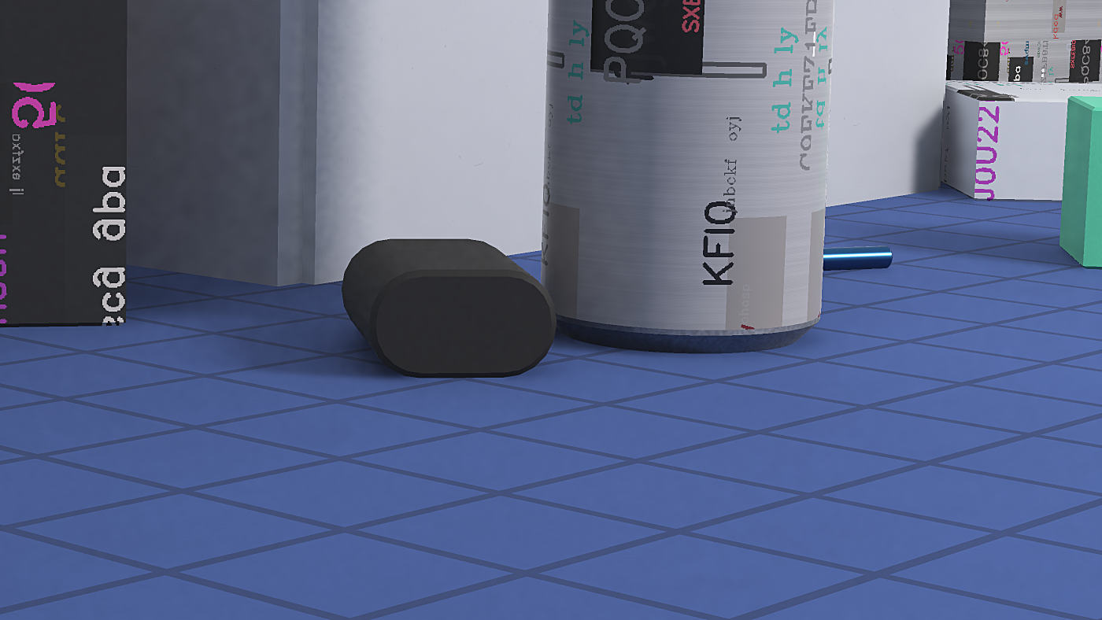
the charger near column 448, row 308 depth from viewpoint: 446 millimeters
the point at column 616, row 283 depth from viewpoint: 477 millimeters
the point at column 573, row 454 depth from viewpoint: 390 millimeters
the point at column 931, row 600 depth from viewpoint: 314 millimeters
